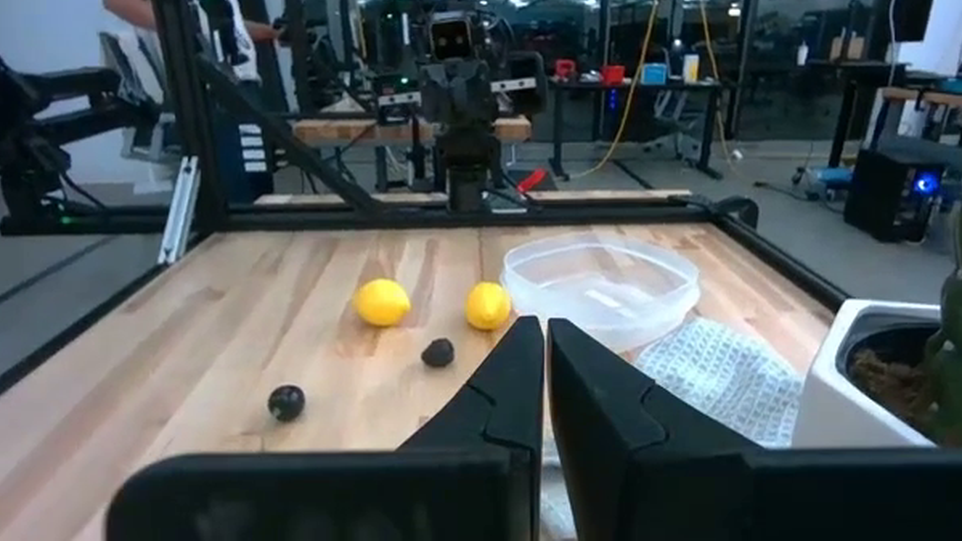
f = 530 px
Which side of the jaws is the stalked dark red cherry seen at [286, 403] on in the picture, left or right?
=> left
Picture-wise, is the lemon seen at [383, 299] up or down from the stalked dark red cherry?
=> up
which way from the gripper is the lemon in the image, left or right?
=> left
